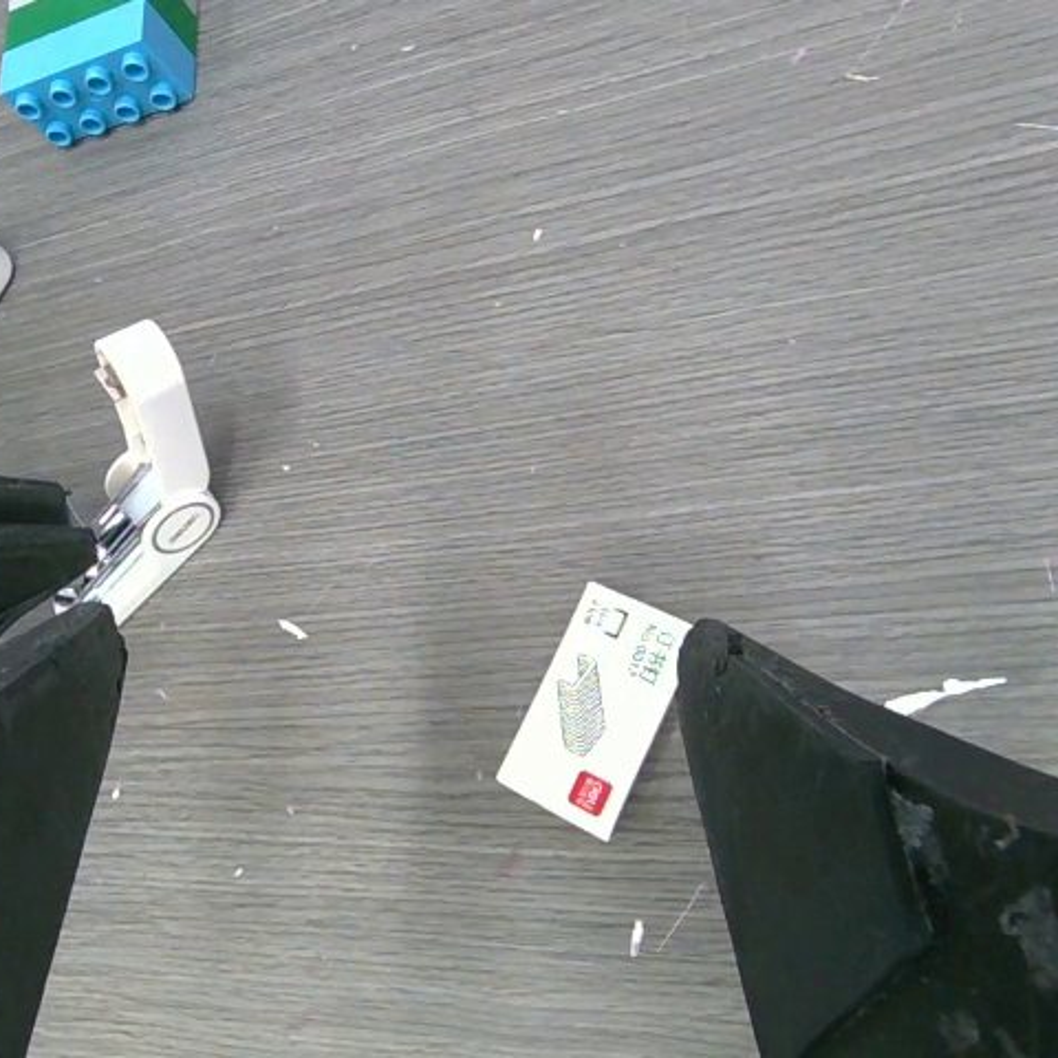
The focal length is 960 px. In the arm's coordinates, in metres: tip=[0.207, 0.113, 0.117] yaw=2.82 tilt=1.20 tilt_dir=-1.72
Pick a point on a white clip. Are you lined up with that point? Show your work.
White clip: pixel (157, 519)
Spot straight below the gripper: (552, 702)
Gap right in the image ≈ -0.114 m
Gap up in the image ≈ 0.056 m
Image right, in the arm's axes = (cos(yaw), sin(yaw)) = (cos(2.82), sin(2.82)) = (-0.949, 0.316)
Image up, in the arm's axes = (-sin(yaw), cos(yaw)) = (-0.316, -0.949)
Move = gap right × image right + gap up × image up = -0.114 × (-0.949, 0.316) + 0.056 × (-0.316, -0.949) = (0.090, -0.089) m
Goal = tip + move = (0.207, 0.113) + (0.090, -0.089) = (0.297, 0.024) m
Length of the move = √(0.090² + (-0.089)²) = 0.127 m
Lined up (within 0.02 m)? 0.127 ≥ 0.02, so no
